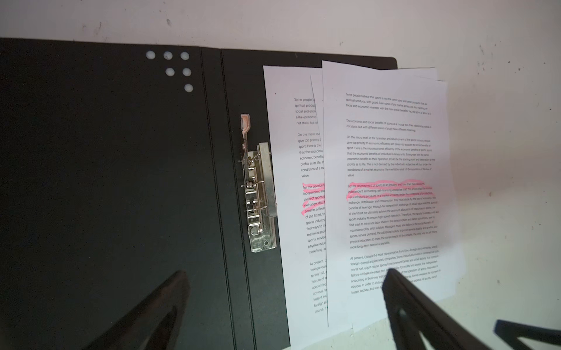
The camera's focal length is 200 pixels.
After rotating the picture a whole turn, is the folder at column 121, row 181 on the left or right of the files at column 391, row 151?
left
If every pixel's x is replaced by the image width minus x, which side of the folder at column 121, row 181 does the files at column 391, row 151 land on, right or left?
left
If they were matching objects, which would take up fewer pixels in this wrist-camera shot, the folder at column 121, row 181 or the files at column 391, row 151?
the files
